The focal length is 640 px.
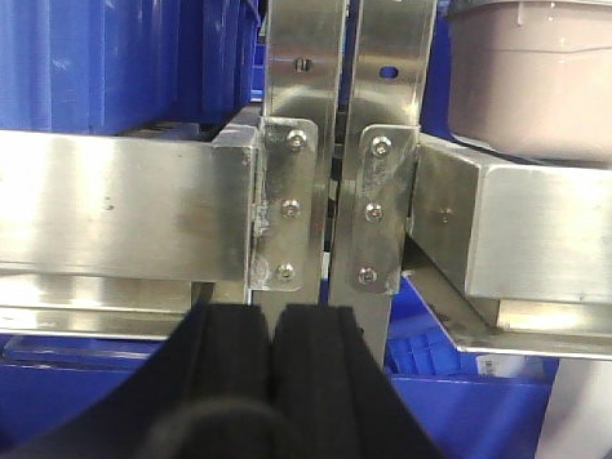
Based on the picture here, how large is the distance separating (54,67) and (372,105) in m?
0.196

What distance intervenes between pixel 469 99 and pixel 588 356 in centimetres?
27.2

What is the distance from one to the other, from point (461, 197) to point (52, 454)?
0.290m

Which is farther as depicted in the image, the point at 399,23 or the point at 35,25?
the point at 399,23

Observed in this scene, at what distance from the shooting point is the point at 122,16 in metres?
0.457

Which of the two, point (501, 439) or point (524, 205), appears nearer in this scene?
point (524, 205)

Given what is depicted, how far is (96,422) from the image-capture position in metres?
0.073

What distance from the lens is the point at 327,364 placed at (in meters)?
0.095

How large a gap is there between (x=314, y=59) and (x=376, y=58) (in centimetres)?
4.0

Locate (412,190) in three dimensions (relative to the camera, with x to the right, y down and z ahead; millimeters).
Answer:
(70, -26, 428)

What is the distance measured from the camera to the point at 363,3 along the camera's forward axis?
0.399 metres

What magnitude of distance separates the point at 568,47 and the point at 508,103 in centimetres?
6.7

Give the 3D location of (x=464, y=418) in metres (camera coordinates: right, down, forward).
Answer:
(0.221, 0.266, 0.932)

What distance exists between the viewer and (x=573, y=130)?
0.606 meters

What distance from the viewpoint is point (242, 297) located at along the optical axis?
0.353 meters

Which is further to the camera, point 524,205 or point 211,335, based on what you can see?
point 524,205

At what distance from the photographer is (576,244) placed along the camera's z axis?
32.2 cm

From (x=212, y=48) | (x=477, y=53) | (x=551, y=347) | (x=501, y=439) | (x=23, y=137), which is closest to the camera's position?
(x=23, y=137)

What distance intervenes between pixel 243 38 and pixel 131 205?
0.628 metres

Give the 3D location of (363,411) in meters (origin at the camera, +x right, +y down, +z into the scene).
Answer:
(0.007, 0.024, 0.085)

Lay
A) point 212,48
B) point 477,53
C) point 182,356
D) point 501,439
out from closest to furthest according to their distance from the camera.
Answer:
point 182,356, point 477,53, point 212,48, point 501,439

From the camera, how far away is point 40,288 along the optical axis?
0.309m

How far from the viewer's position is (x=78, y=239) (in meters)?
0.289
